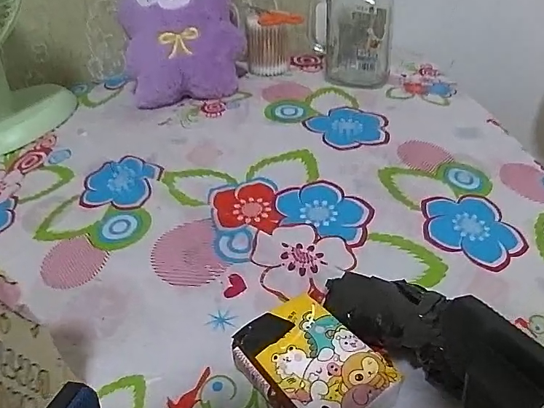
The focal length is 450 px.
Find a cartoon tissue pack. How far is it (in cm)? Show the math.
Location: (333, 385)
Edges: (273, 407), (354, 334)
Span in the image = sqrt((354 - 273)^2 + (407 - 334)^2) = 109 px
Real span: about 5.2 cm
Depth = focal length * real span / span in the image = 450 * 5.2 / 109 = 21.5 cm
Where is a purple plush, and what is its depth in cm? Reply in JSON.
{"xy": [183, 50], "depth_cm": 44.1}
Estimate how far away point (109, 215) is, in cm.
33.4
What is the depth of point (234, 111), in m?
0.455
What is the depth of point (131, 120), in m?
0.455
